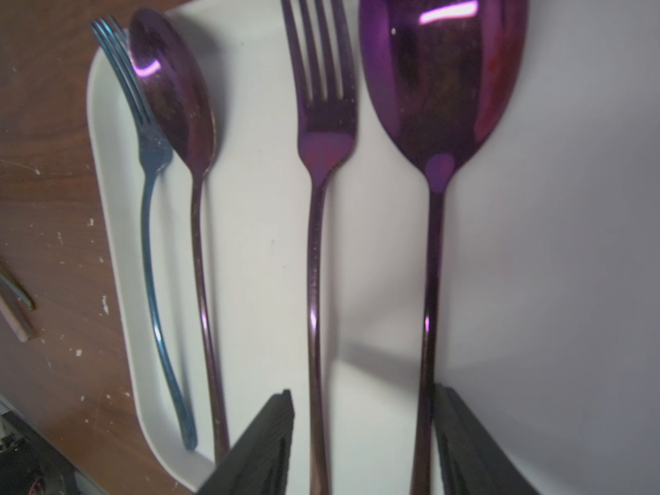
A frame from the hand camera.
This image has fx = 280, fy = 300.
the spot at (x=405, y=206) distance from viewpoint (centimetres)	9
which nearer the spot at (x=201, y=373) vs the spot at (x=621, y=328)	spot at (x=621, y=328)
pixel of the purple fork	(x=323, y=128)
